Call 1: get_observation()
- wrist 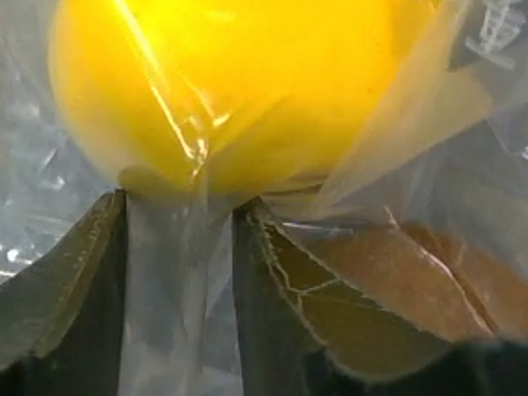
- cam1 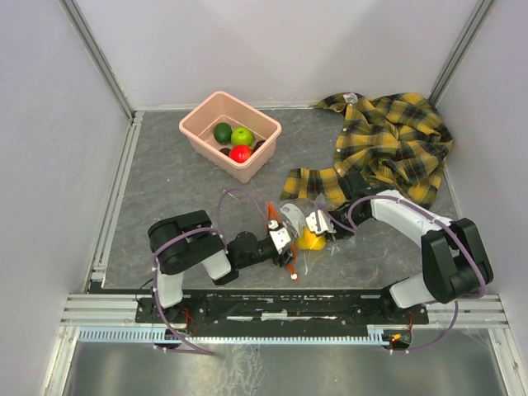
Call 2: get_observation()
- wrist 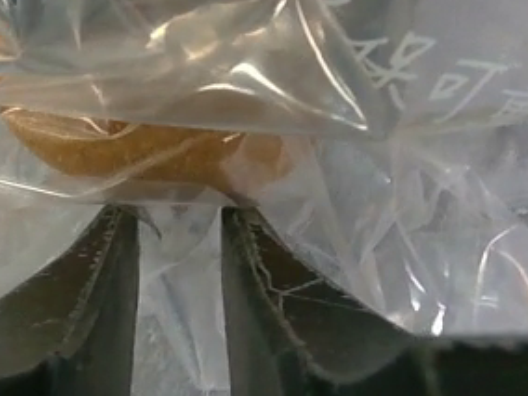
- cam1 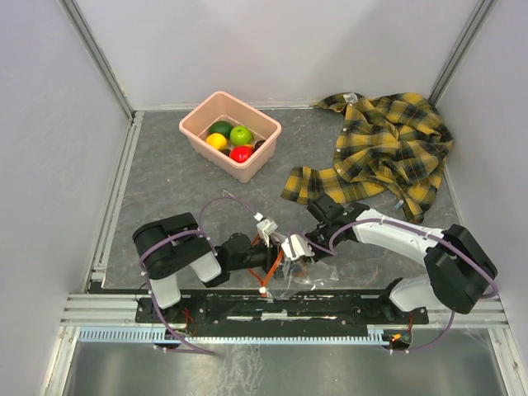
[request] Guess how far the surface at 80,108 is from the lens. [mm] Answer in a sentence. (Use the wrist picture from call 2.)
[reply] The surface at 80,108 lies at roughly 114 mm from the camera.
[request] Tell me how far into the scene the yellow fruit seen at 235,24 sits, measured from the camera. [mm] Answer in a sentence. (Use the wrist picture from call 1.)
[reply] Relative to the camera, the yellow fruit seen at 235,24 sits at a depth of 124 mm.
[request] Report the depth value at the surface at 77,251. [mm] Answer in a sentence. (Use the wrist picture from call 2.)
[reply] The depth of the surface at 77,251 is 108 mm.
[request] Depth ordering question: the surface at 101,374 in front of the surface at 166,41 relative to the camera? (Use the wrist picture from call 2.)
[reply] yes
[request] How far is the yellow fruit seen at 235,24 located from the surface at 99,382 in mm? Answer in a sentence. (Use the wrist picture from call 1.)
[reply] The distance of the yellow fruit seen at 235,24 from the surface at 99,382 is about 63 mm.
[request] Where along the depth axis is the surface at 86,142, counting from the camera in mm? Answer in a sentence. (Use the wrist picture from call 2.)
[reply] The distance from the camera to the surface at 86,142 comes out to 121 mm.
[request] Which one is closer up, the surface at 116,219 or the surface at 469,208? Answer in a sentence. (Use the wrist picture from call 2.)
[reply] Of the surface at 116,219 and the surface at 469,208, the shallower in depth is the surface at 116,219.
